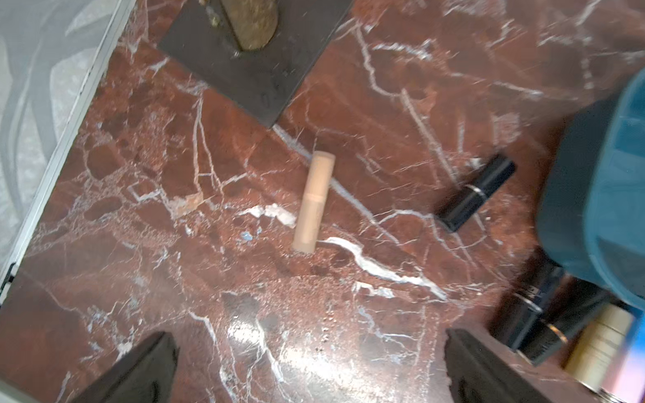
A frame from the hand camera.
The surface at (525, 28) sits 10.4 inches from the camera.
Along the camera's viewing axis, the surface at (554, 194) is 9.0 inches out.
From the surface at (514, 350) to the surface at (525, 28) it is 10.5 inches.
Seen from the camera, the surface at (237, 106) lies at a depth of 10.3 inches.
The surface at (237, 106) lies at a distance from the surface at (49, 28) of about 8.6 inches.
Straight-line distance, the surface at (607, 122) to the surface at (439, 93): 4.5 inches.
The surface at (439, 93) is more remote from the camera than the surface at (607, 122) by 2.5 inches.
